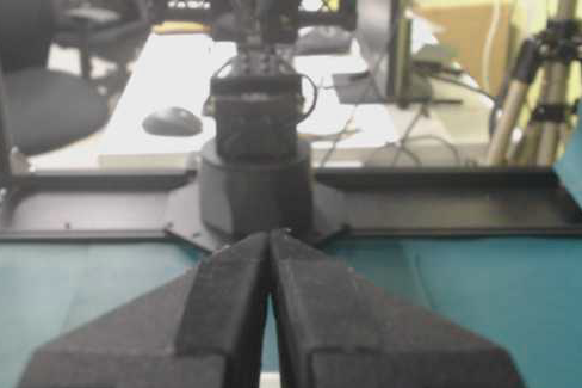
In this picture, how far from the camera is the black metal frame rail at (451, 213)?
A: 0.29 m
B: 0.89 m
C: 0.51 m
B

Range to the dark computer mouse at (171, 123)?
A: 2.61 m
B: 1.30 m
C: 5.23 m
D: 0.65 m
B

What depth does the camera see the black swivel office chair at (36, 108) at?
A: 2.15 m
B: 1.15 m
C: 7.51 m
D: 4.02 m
A

